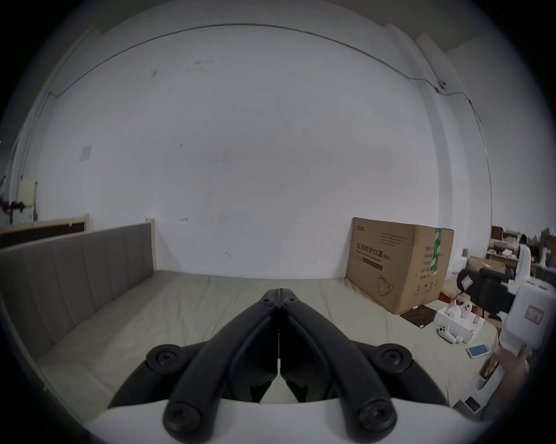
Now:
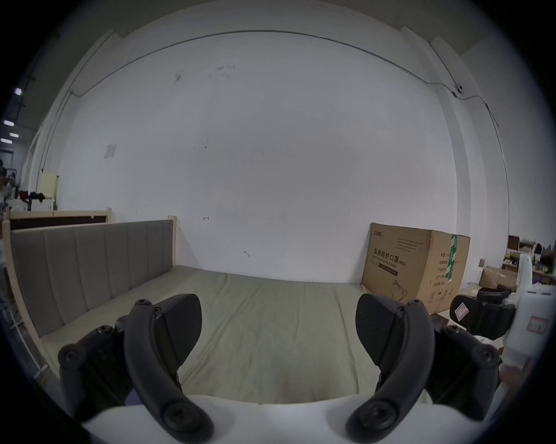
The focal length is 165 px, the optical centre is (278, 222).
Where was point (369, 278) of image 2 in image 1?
[354, 272]
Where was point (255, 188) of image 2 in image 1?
[234, 186]
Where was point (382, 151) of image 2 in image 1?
[364, 146]
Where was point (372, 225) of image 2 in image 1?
[354, 219]
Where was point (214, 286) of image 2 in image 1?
[197, 291]
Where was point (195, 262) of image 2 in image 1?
[176, 265]
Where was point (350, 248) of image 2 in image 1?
[333, 243]
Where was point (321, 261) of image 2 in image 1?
[305, 258]
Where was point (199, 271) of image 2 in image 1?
[181, 275]
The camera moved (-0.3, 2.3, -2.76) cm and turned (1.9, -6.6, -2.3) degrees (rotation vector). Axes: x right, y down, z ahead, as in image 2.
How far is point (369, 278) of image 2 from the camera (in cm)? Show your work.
Same point in image 1: (354, 272)
Lens distortion: too large to triangulate
Depth by eye ~ 108.6 cm
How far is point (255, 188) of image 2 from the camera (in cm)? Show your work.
Same point in image 1: (234, 186)
Lens distortion: small
Without the rotation = (234, 186) rotated by (-1.9, 6.6, 2.3) degrees = (255, 191)
Parallax in y = 191 - 188 = 3 px, too small to triangulate
Depth by eye ~ 114.2 cm
